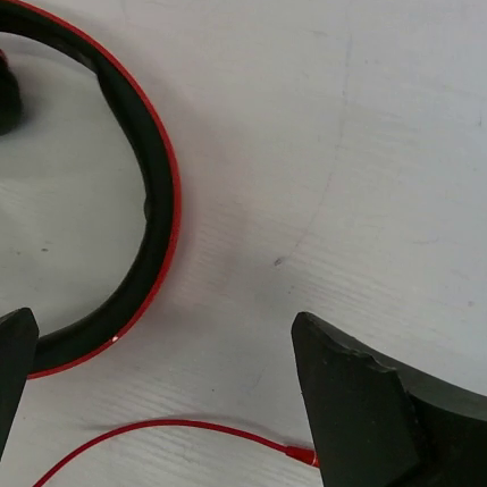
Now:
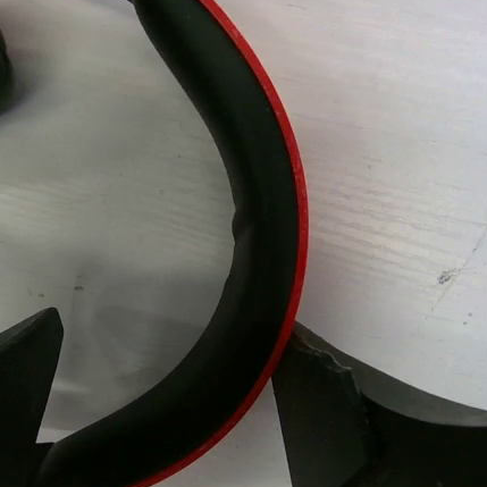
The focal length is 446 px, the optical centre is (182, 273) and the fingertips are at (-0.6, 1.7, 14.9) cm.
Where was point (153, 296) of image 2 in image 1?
[92, 259]
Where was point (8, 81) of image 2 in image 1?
[19, 111]
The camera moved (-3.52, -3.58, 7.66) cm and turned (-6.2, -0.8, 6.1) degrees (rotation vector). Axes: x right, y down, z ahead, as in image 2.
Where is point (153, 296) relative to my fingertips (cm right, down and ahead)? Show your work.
Same point in image 1: (92, 259)
Lens distortion: small
With the camera's turn undone = (92, 259) rotated by (6.2, 0.8, -6.1) degrees = (94, 220)
Shift in y = 220 - 296 = -76 px
Pixels from centre = 220 - 273 = -53 px
Depth = (focal length * move down - pixels from centre * move ahead) / shift = (446 * (-3.58) - (-53) * 7.66) / (-76) = (-1596.68 - (-405.98)) / (-76) = -1190.7 / (-76) = 15.7 cm
Right of the camera = (x - centre x) * depth / focal length = (153 - 182) * 15.7 / 446 = -1.0 cm
Down from the camera = (y - centre y) * depth / focal length = (296 - 273) * 15.7 / 446 = 0.8 cm
Offset = (right, down, depth) - fingertips = (-1.0, 0.8, 15.7) - (-0.6, 1.7, 14.9) = (-0.4, -0.9, 0.8) cm
Between the fingers? maybe
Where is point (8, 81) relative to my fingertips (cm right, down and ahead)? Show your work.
Same point in image 1: (19, 111)
Lens distortion: small
With the camera's turn undone = (19, 111) rotated by (6.2, 0.8, -6.1) degrees = (-1, 74)
Shift in x = -1 - 8 = -9 px, too small to triangulate
Depth: about 13.7 cm
Right of the camera = (x - centre x) * depth / focal length = (8 - 182) * 13.7 / 446 = -5.3 cm
Down from the camera = (y - centre y) * depth / focal length = (81 - 273) * 13.7 / 446 = -5.9 cm
Offset = (right, down, depth) - fingertips = (-5.3, -5.9, 13.7) - (-0.6, 1.7, 14.9) = (-4.7, -7.6, -1.2) cm
Between the fingers? no
